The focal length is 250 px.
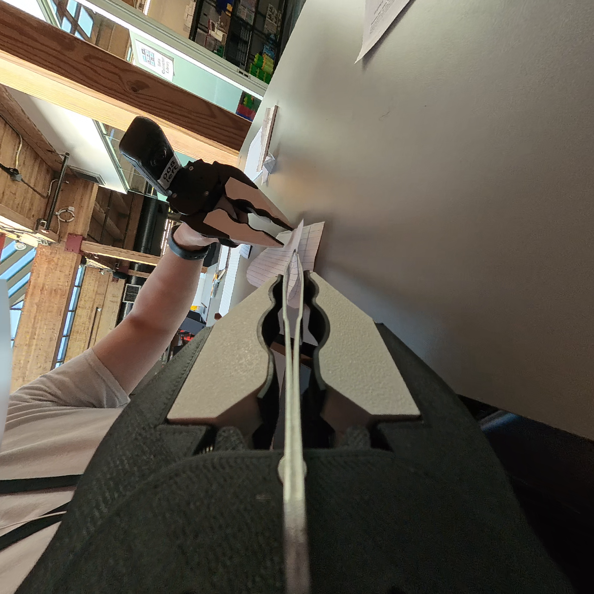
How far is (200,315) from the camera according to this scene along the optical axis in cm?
397.4

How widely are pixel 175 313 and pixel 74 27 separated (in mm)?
3234

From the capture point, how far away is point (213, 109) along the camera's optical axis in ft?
3.37

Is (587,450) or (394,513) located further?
(587,450)

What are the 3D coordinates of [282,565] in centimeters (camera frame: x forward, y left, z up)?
(3.9, 0.2, -4.2)

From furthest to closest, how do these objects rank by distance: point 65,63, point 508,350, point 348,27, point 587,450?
point 65,63 → point 348,27 → point 508,350 → point 587,450

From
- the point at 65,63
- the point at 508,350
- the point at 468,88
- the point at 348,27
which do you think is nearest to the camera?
the point at 508,350

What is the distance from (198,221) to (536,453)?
0.33 m

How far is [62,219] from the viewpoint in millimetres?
4512

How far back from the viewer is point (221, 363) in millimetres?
79

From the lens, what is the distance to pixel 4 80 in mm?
855

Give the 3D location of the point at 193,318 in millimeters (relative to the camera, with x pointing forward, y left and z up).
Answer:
(4043, 1679, -344)

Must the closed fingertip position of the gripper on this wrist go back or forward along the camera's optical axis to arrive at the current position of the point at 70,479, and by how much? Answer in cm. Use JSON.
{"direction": "forward", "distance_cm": 16.0}

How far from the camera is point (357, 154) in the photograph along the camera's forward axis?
0.676 ft

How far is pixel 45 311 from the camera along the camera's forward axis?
440.4 centimetres

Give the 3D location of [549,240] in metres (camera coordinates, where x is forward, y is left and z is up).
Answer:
(0.087, -0.088, 0.020)

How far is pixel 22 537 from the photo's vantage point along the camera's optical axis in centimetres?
25.2

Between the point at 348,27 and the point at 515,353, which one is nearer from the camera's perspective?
the point at 515,353

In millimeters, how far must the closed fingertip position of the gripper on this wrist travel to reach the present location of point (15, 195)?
5530

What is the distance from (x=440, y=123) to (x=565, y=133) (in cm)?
6.4

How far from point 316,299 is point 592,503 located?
0.10 m

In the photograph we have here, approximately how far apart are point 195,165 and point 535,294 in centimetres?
35.1

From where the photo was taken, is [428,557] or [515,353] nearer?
[428,557]

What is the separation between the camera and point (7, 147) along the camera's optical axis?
3.30 metres

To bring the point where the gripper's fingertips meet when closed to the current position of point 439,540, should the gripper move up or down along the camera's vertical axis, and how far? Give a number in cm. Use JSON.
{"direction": "down", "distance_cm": 5.4}

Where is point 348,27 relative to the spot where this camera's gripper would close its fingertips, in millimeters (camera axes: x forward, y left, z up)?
(113, -56, 275)

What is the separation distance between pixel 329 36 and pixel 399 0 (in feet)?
0.52
